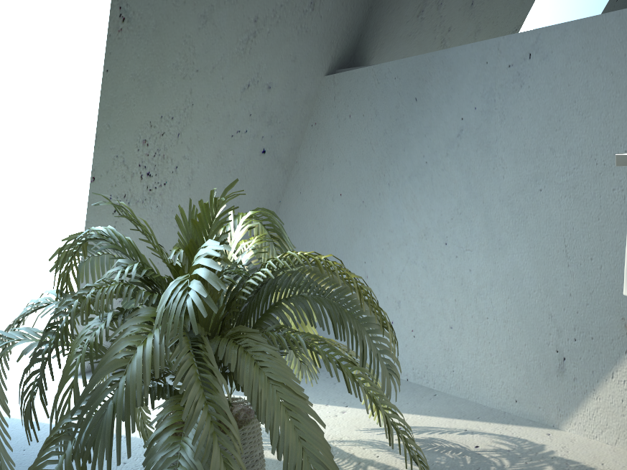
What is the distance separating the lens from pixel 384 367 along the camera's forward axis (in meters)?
1.65

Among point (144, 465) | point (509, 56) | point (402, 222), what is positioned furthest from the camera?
point (402, 222)

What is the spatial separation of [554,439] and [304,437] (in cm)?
102

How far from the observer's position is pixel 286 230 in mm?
2993

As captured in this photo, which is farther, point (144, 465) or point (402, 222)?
point (402, 222)

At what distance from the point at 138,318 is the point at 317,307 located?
0.45m

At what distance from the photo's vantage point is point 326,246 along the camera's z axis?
2.78 metres

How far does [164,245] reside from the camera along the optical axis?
8.93ft

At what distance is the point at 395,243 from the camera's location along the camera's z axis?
245 cm

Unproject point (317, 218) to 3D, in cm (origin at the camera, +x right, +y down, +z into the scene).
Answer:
(2, -7, 280)

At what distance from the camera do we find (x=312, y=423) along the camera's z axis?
1318 mm

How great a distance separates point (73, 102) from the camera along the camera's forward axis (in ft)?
7.48

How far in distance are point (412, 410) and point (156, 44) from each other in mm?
1521

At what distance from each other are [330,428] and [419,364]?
0.48 meters

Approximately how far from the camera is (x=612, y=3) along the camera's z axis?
1.80 metres

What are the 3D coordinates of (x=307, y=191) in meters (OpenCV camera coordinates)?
(-0.03, -0.19, 2.83)

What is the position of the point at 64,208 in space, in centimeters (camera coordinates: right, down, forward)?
(-101, -11, 256)

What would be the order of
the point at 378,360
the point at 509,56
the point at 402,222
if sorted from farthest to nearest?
1. the point at 402,222
2. the point at 509,56
3. the point at 378,360

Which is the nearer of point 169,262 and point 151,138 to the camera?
point 169,262

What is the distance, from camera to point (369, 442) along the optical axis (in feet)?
6.68

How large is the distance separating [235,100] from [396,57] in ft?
2.10

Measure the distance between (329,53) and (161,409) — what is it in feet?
5.07

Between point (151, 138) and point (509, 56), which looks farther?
point (151, 138)
